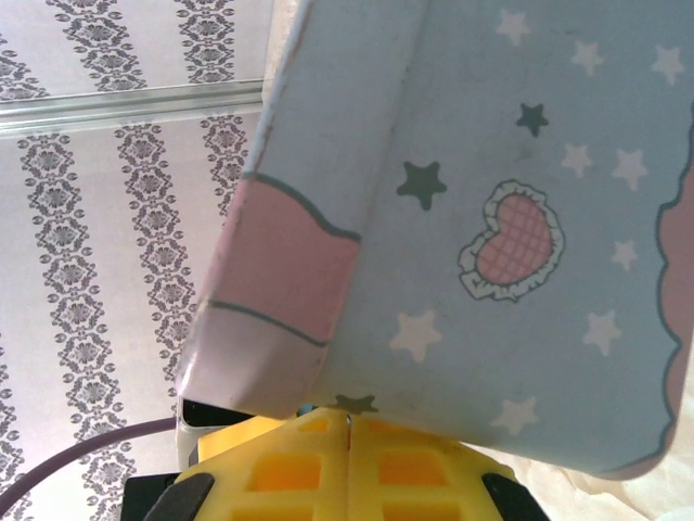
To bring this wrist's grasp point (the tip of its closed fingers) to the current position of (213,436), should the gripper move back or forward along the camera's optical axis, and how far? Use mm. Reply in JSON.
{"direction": "forward", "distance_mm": 25}

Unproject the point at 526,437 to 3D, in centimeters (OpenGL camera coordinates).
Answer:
(3.0, -2.9, -7.1)

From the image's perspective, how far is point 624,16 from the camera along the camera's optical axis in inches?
2.58

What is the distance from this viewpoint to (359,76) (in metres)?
0.06

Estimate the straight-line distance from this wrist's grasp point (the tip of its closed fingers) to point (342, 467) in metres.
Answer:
0.03

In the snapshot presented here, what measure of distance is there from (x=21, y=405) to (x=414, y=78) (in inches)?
29.57

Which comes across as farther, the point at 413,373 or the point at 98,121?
the point at 98,121

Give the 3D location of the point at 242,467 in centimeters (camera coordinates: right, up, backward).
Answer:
(-1.6, -3.1, -6.6)

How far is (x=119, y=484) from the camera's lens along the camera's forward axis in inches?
24.39

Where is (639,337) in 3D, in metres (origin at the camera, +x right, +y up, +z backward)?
(0.048, -0.012, -0.070)

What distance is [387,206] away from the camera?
2.44 inches

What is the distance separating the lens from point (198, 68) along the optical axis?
0.65 metres

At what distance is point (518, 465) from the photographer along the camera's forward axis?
0.690 ft

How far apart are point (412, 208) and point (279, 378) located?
0.03 metres

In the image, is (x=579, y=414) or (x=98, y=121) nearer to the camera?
(x=579, y=414)

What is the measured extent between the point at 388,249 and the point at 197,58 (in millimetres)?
671

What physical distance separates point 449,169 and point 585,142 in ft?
0.07

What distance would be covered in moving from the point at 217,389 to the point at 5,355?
0.72 metres

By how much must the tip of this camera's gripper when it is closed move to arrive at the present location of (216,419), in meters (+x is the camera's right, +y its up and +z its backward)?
(-0.057, -0.031, -0.091)

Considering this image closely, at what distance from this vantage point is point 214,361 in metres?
0.06

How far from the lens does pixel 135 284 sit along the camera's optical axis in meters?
0.66

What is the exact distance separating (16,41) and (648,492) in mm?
710

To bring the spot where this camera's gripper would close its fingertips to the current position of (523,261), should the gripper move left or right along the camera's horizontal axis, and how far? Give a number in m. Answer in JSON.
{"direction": "right", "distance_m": 0.026}

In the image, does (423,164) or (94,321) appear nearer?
(423,164)

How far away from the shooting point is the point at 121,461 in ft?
2.05
